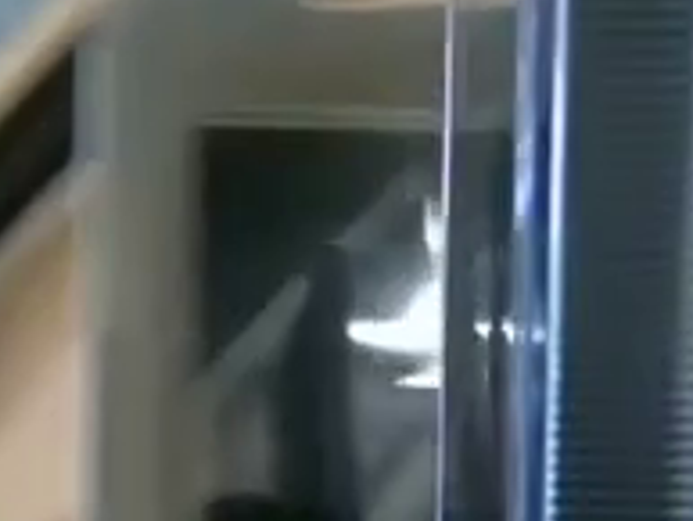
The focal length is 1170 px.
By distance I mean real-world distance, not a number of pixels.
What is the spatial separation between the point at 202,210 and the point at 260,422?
6.4 cm

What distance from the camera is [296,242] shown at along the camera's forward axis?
0.343 metres

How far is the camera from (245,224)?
1.134ft

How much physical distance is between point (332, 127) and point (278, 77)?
21 millimetres

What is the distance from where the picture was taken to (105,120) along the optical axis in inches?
12.24

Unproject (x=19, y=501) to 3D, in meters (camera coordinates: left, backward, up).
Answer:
(0.098, -0.354, -0.073)

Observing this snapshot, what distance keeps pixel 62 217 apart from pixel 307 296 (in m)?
0.086

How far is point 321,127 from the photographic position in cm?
34.9

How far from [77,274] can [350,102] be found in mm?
100

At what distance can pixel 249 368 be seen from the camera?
33.7 cm

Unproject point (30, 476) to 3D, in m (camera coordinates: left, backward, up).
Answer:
(0.095, -0.355, -0.066)

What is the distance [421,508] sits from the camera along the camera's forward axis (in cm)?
32.1

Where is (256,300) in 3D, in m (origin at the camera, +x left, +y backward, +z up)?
(0.025, -0.341, -0.012)

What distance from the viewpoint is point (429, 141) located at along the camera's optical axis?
0.344 metres

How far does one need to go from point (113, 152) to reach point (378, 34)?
0.080m

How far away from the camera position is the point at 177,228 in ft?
1.116

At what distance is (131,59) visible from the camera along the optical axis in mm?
314

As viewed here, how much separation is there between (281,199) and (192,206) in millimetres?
26
